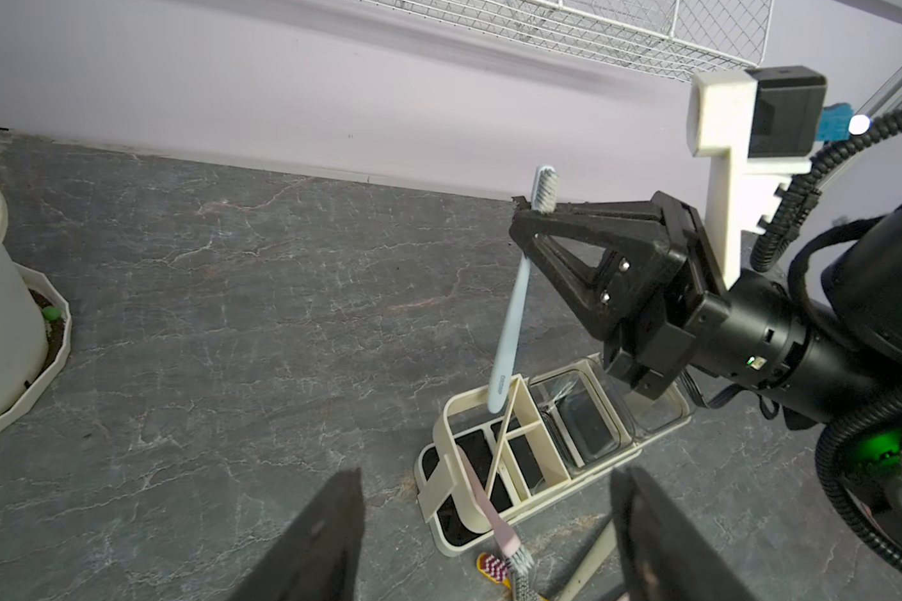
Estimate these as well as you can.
If the gripper were to line up with the small cream-white oblong toothbrush holder at [445, 424], would it shift left or right? Tell me briefly. Answer: left
How far in the gripper's pointing direction does the pink toothbrush at [486, 504] lie beyond the fingertips? Answer in a sentence. Answer: The pink toothbrush at [486, 504] is 10.8cm ahead.
How much does the wrist need to advance for the fingertips to be even with the small cream-white oblong toothbrush holder at [445, 424]? Answer in a sentence. Answer: It's 15.4cm.
To get the tool pointing straight at the pink toothbrush at [486, 504], which way do I go and by how much? Answer in a sentence. Answer: Move the gripper 0.4cm to the right and 16.1cm down.
